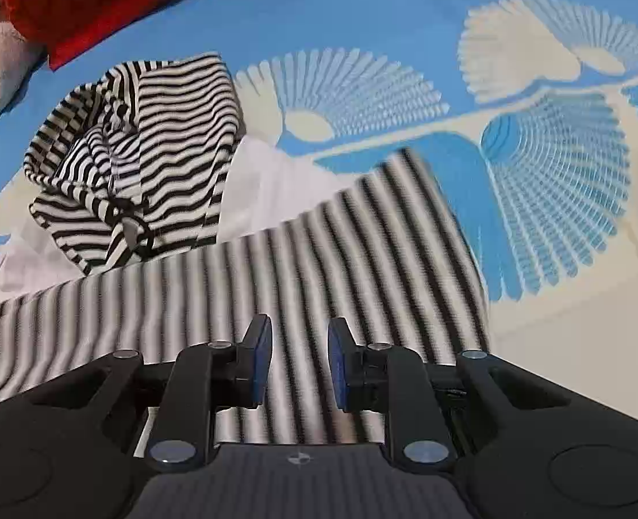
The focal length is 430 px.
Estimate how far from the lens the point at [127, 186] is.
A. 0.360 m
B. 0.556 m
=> A.
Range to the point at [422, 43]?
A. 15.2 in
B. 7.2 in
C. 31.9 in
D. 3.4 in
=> A.
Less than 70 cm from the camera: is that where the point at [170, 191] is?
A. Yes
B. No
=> A.
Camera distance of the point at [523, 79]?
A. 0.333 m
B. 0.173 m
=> A.
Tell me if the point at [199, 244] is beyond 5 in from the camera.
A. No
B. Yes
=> B.
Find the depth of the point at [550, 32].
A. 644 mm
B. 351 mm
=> B.
